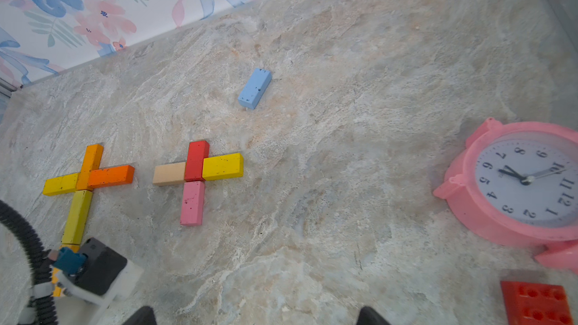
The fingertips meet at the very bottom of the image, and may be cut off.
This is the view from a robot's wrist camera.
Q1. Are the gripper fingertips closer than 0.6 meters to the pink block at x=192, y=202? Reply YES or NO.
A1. YES

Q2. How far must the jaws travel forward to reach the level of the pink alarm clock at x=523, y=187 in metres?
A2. approximately 0.129 meters

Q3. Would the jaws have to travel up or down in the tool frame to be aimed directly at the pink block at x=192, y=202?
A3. down

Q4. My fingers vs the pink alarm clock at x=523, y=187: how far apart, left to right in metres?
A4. right: 0.245 meters

